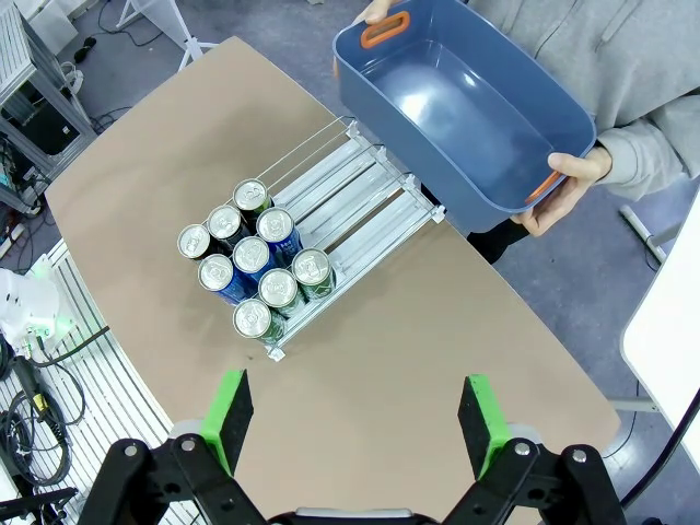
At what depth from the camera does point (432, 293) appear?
650mm

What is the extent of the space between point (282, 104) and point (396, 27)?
358mm

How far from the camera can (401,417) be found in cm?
60.3

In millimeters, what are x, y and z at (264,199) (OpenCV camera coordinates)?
(-125, -106, 560)

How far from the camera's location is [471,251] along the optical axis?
26.29 inches

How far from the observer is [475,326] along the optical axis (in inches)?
25.06

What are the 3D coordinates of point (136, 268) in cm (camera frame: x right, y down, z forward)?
(-40.3, -0.7, 66.7)

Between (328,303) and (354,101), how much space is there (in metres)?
0.322

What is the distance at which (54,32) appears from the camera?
5.728 ft

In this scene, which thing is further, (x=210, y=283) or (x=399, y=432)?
(x=399, y=432)

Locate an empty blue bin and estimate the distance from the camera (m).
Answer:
[471,106], 0.482 m

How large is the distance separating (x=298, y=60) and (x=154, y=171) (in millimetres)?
1385

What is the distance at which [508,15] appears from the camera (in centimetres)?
41.9

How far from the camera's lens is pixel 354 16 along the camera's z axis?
1866 millimetres

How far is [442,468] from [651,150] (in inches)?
22.74

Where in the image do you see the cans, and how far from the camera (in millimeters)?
[253,263], 518 millimeters

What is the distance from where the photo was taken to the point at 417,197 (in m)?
0.683

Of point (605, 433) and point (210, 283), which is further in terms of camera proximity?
point (605, 433)

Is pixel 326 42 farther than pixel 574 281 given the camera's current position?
Yes
